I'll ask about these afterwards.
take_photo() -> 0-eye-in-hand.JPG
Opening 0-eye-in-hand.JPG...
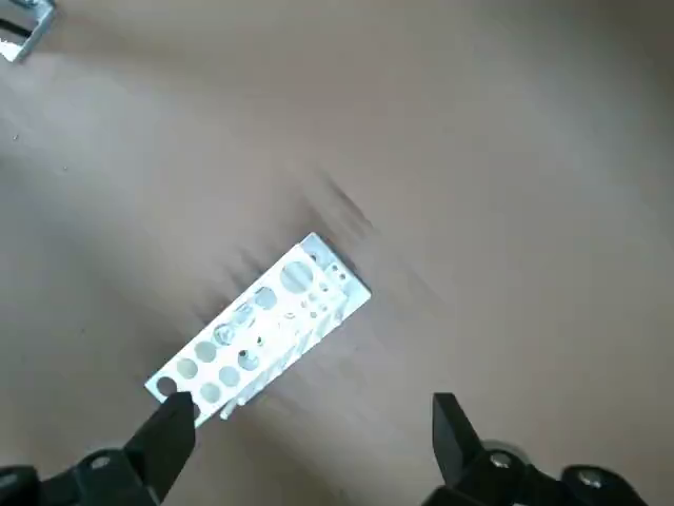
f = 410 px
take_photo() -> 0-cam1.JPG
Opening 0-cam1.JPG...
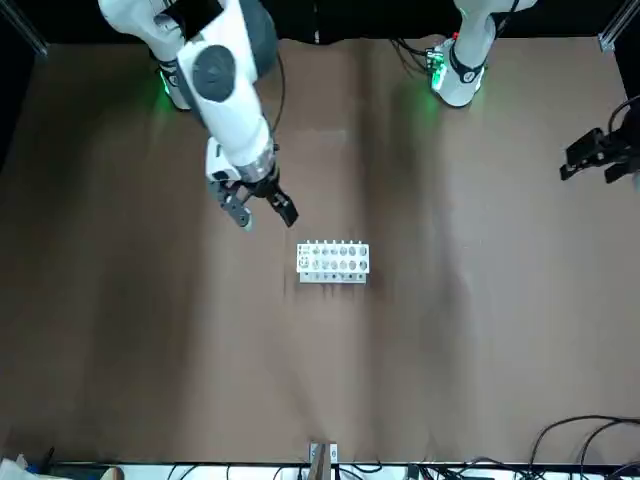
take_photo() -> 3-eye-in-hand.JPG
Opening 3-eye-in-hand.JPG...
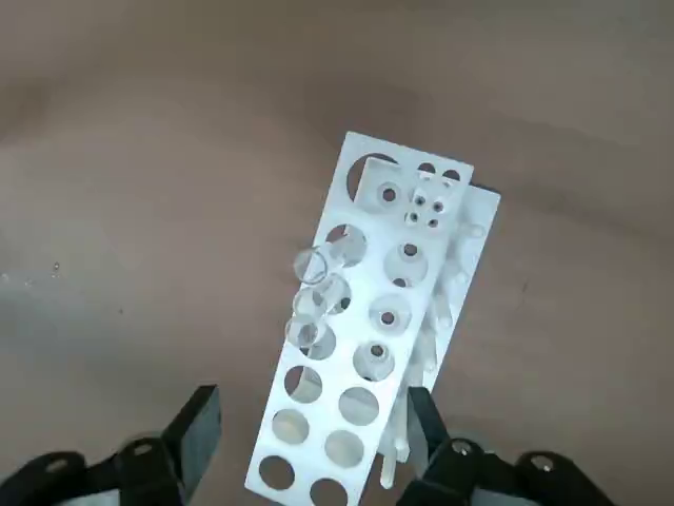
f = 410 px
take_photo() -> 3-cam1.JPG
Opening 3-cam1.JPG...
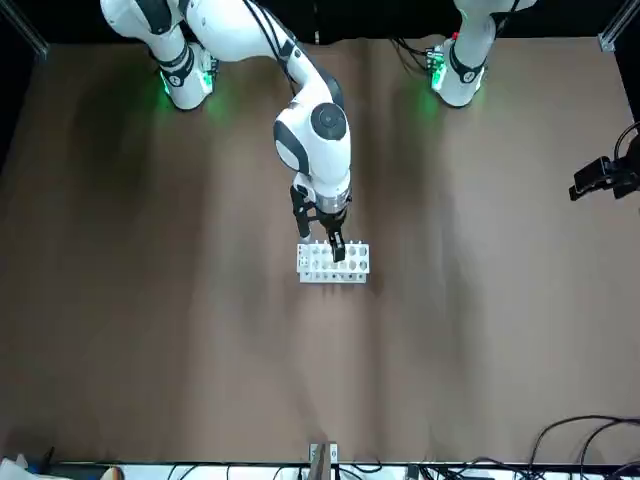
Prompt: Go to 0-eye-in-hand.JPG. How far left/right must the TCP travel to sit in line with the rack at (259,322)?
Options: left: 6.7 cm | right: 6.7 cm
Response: left: 6.7 cm

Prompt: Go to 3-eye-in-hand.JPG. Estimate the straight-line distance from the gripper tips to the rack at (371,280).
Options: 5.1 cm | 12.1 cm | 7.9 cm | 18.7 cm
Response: 7.9 cm

